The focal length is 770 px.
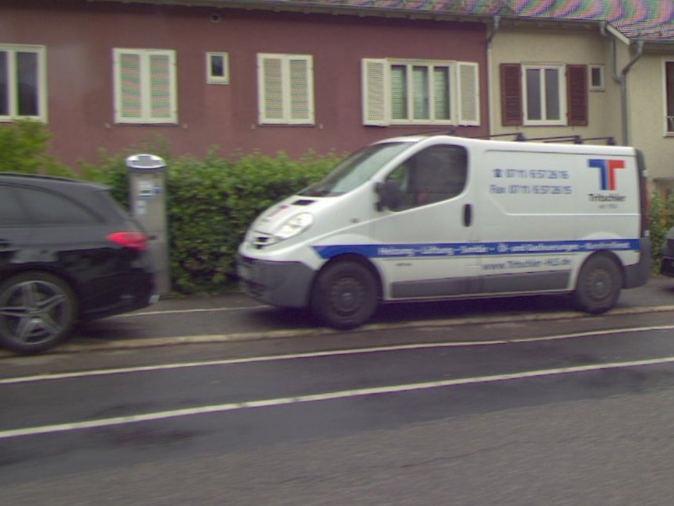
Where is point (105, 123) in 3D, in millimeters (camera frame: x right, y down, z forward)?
(-4586, -2523, 16103)

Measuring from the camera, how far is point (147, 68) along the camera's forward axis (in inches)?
637

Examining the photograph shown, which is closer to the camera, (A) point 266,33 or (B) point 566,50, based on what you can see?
(A) point 266,33

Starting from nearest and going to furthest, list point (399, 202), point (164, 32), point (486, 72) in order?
point (399, 202) → point (164, 32) → point (486, 72)

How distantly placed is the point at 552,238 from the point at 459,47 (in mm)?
10245

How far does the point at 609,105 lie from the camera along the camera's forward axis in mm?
17923

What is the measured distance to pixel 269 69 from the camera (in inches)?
657

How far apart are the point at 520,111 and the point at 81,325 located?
1323cm

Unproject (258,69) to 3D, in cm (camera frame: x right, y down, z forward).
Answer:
(-164, -381, 1664)

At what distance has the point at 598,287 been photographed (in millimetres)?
8714

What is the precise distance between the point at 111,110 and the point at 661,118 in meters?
12.2

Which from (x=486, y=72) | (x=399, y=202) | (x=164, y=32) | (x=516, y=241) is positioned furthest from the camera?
(x=486, y=72)

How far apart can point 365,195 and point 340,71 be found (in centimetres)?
992

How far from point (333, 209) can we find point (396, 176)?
2.41 feet

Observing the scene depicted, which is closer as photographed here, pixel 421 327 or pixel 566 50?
pixel 421 327

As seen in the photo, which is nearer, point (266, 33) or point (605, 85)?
point (266, 33)

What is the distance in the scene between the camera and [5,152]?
10380mm

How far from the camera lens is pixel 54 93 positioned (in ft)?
52.1

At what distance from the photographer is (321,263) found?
7.70m

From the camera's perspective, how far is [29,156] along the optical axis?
38.7 ft

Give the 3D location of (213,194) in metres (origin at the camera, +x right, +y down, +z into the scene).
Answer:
(-1.60, -0.75, 10.45)

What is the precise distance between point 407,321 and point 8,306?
361cm

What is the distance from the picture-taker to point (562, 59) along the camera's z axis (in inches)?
712
